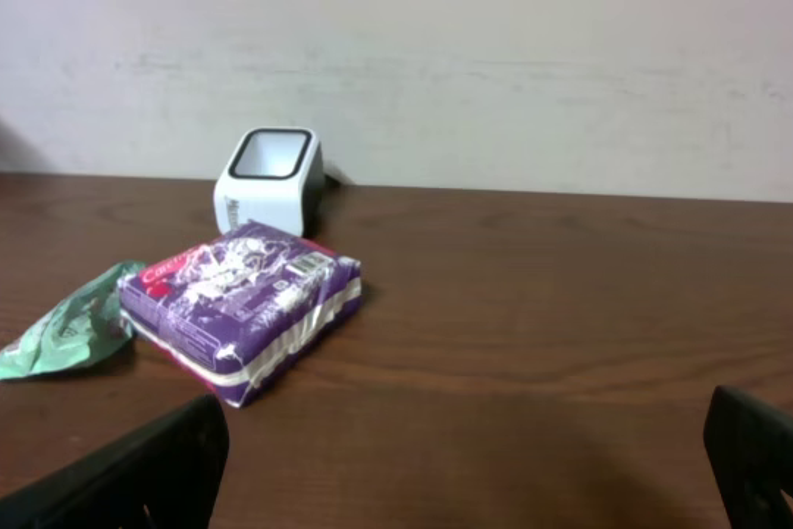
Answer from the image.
Lateral offset, tool tip to the teal packet (meters)? No need to be exact. left: 0.25
The barcode at pixel <307, 263> is on the left or the right of the end effector? left
What's the remaining forward stroke to the barcode at pixel <307, 263> (meters)? No need to be exact. 0.24
